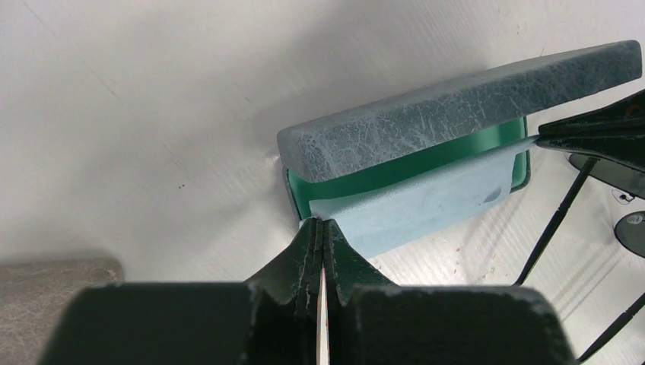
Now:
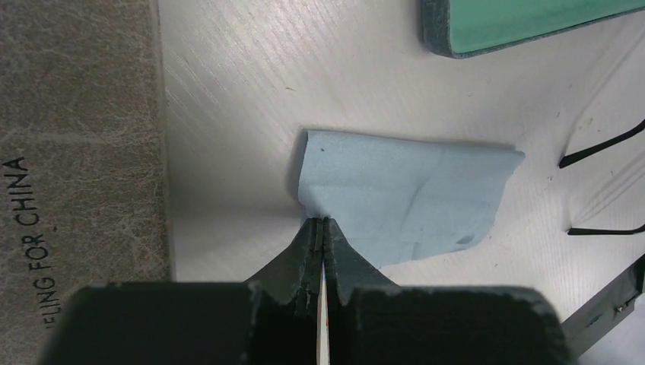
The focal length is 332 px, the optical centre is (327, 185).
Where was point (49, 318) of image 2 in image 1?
out of view
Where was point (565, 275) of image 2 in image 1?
out of view
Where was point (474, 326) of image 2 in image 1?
on the gripper
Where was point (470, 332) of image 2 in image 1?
on the gripper
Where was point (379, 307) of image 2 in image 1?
on the gripper
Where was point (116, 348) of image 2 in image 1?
on the gripper
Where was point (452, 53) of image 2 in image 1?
hidden
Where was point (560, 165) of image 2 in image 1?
hidden
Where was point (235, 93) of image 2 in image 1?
hidden
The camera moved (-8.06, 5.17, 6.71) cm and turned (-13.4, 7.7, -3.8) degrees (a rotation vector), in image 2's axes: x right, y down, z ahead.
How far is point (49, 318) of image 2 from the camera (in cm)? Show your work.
In image 1: out of view, so can't triangulate
Estimated depth: about 9.6 cm
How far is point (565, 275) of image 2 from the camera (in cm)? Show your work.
In image 1: out of view, so can't triangulate
Estimated depth: about 29.7 cm
